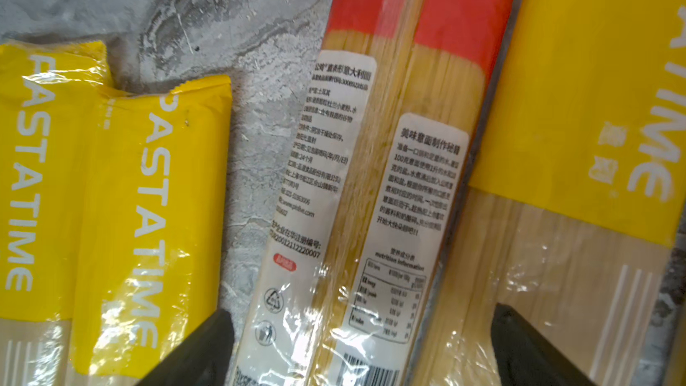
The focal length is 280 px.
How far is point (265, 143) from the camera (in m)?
0.164
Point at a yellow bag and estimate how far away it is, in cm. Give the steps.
Location: (150, 245)
Edge pixels: (81, 240), (220, 253)
Size in pixels = √((220 − 81)² + (253 − 240)²) = 140 px
Physical size ≈ 7.8 cm
Depth = focal length × physical size / size in pixels = 280 × 7.8 / 140 = 15.6 cm
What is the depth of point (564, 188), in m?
0.114
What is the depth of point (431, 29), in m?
0.128
